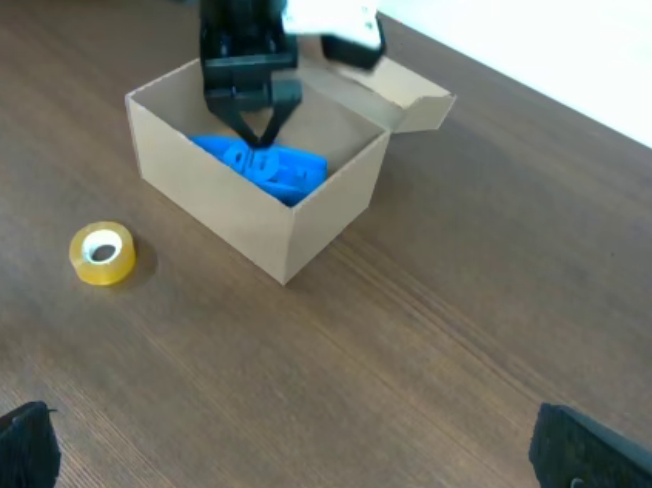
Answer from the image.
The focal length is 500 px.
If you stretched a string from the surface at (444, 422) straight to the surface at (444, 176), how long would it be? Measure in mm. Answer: 279 millimeters
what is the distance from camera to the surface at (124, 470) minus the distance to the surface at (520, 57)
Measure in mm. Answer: -349 millimeters
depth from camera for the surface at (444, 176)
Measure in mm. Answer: 567 millimeters
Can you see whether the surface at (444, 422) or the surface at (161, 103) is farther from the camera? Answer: The surface at (161, 103)
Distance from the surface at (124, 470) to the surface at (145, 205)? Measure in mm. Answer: 246 millimeters
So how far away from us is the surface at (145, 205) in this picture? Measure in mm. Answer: 483 millimeters
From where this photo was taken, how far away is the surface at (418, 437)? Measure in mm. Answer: 384 millimeters
